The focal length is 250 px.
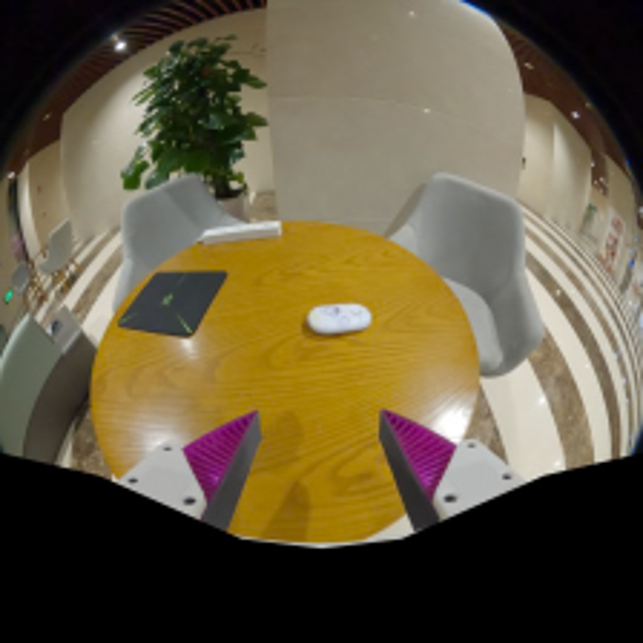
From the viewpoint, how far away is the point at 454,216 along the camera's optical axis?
94.8 cm

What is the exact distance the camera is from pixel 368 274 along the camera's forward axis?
544 millimetres

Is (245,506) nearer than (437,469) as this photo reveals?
No

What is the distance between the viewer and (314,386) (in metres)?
0.36

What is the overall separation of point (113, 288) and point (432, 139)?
286.8cm

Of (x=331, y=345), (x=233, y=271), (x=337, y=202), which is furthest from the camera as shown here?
(x=337, y=202)

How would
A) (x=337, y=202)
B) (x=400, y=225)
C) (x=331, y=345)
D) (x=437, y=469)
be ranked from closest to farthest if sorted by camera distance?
(x=437, y=469), (x=331, y=345), (x=337, y=202), (x=400, y=225)

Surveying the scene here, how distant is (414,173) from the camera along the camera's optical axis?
3.287 ft

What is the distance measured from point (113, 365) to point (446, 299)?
0.71 meters

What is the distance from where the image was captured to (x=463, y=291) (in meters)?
1.01

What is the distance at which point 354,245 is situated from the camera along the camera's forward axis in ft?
2.07

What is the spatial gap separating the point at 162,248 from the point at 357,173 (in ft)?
3.33

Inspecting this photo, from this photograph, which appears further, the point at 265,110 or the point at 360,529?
the point at 265,110

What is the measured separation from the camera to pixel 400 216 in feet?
3.85

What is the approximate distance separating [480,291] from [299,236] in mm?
873

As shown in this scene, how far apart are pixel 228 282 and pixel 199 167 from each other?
47.16 inches

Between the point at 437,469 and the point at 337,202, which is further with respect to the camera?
the point at 337,202

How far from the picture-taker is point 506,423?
42.03 inches

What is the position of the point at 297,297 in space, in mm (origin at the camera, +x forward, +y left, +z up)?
(495, 49, 47)

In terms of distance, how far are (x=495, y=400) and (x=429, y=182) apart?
4.207 ft

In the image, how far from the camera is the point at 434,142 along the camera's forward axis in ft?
2.86

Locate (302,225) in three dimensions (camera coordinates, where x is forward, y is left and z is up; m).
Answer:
(0.722, 0.058, 0.288)

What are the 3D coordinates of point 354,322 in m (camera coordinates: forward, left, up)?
(0.421, -0.055, -0.004)
